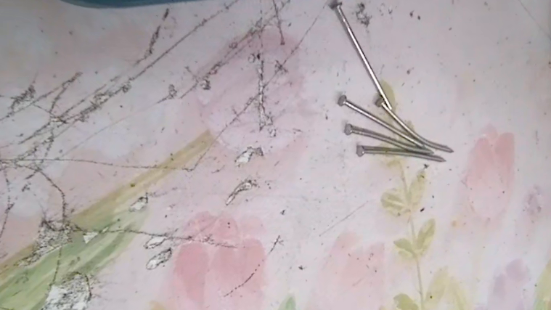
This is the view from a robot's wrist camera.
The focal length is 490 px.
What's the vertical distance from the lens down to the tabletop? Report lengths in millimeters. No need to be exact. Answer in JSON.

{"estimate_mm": 266}

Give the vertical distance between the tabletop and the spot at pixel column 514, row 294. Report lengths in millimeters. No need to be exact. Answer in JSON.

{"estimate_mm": 0}

